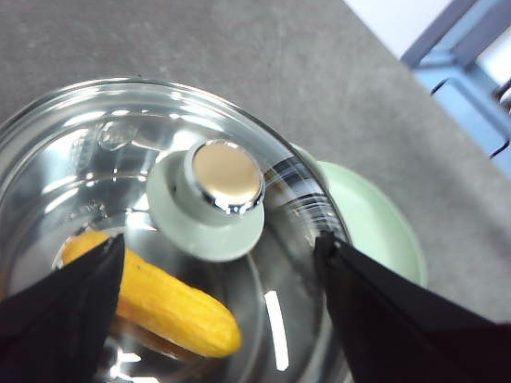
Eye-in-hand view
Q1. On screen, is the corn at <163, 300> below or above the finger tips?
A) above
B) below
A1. B)

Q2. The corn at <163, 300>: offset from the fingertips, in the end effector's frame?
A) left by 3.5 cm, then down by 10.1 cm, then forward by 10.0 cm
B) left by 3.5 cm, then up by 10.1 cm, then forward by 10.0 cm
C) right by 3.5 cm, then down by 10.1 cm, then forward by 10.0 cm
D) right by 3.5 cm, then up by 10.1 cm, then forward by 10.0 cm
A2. A)

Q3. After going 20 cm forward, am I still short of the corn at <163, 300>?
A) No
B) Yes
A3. A)

